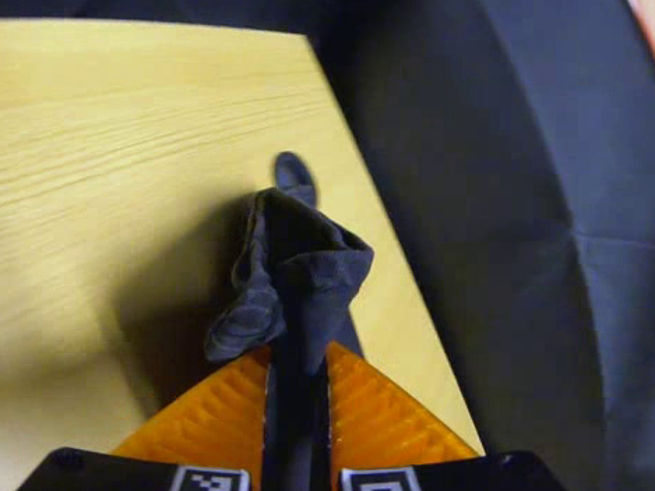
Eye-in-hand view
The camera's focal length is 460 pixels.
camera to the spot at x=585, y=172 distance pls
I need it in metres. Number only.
0.37
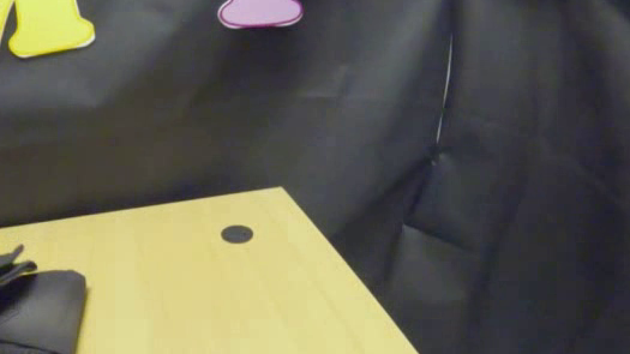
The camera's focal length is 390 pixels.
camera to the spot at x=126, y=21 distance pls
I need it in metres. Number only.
0.55
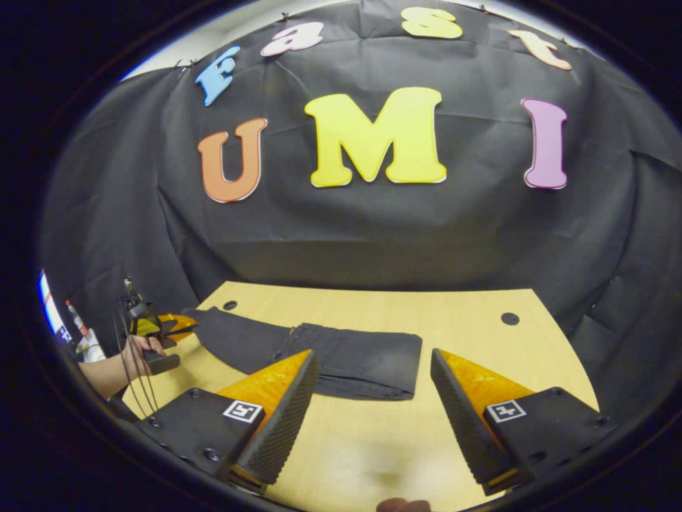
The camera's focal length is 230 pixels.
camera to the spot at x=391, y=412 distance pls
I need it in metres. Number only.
0.32
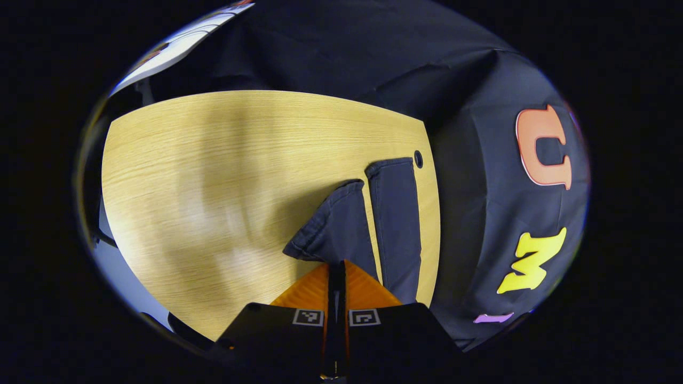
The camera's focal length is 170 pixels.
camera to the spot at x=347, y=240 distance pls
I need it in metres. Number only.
0.24
